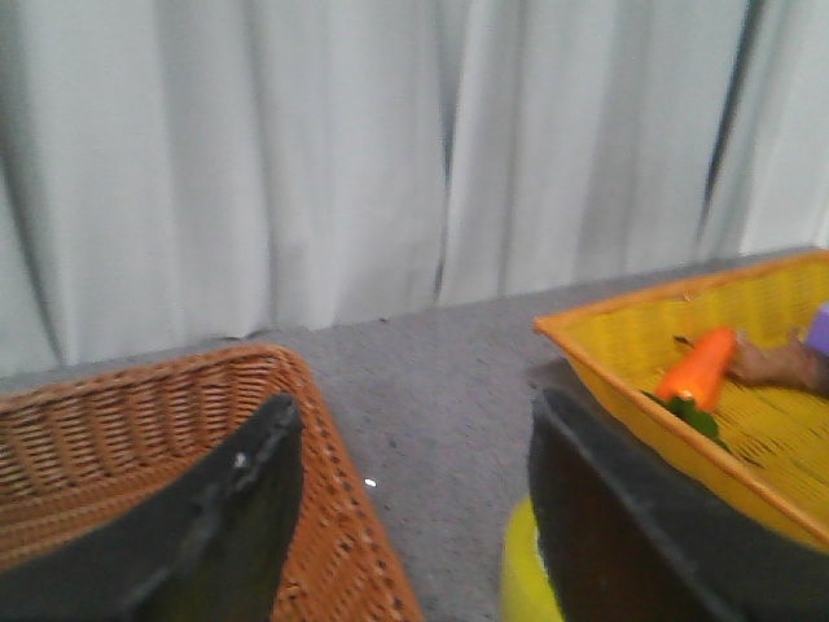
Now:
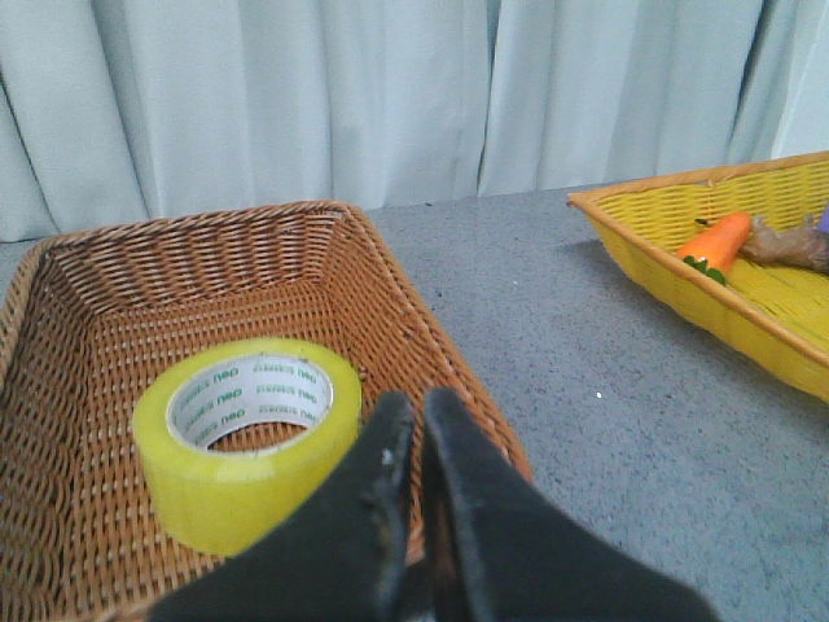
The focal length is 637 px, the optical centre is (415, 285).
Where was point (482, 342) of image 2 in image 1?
[443, 514]
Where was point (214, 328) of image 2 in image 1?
hidden
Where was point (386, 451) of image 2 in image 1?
on the gripper
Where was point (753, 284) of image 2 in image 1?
[743, 412]
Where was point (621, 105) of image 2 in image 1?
[583, 205]
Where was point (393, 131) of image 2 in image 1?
[338, 248]
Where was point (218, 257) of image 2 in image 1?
[124, 424]
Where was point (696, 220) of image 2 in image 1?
[674, 338]
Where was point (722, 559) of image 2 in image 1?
out of view
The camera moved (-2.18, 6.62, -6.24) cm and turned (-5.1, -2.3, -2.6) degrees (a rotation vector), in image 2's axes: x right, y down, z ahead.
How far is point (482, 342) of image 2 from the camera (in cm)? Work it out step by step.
In image 1: (443, 514)
Lens distortion: small
With the camera's turn undone = (443, 514) rotated by (5.1, 2.3, 2.6) degrees = (459, 454)
Shift in y = 454 - 342 = 112 px
Pixels from centre = 454 - 285 = 169 px
Depth = (focal length × move down - pixels from centre × move ahead) / shift = (637 × 6.62 - 169 × (-6.24)) / 112 = (4216.94 - (-1054.56)) / 112 = 5271.5 / 112 = 47.1 cm
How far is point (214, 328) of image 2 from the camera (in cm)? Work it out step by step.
In image 1: hidden, so can't triangulate
Estimated depth ≈ 46.1 cm
